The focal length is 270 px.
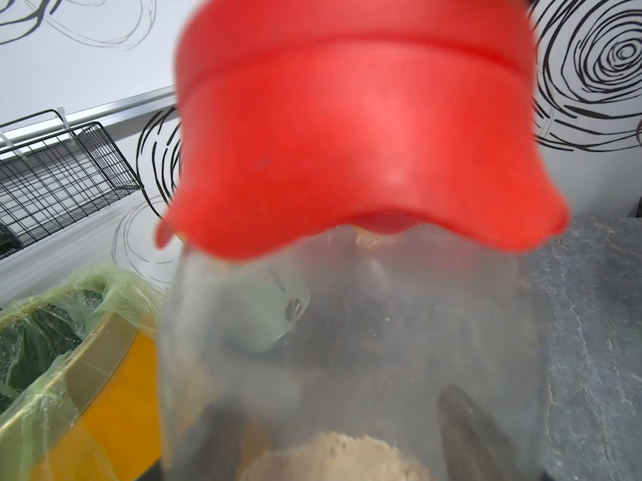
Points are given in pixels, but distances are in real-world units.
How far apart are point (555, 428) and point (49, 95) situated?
79.9cm

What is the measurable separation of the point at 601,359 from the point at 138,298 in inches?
19.28

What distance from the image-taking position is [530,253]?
44.6 cm

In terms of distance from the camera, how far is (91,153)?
0.494 meters

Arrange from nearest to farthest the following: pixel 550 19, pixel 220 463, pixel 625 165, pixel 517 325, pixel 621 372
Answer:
pixel 220 463 → pixel 621 372 → pixel 517 325 → pixel 550 19 → pixel 625 165

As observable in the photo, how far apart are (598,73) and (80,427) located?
2.431 ft

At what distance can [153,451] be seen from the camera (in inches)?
7.76

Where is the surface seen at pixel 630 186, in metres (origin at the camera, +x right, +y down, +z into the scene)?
(0.570, -0.093, 0.454)

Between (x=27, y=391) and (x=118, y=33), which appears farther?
(x=118, y=33)

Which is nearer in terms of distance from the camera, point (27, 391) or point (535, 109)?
point (27, 391)

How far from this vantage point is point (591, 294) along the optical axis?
1.154 ft

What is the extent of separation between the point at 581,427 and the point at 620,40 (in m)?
0.523

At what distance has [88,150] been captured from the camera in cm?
48.8

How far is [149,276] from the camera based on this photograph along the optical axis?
1.922 ft

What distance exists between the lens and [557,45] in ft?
1.403

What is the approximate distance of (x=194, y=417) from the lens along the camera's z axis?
0.306 m

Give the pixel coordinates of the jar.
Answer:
(345,333)

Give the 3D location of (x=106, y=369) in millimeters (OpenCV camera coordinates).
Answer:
(-140, 80, 188)
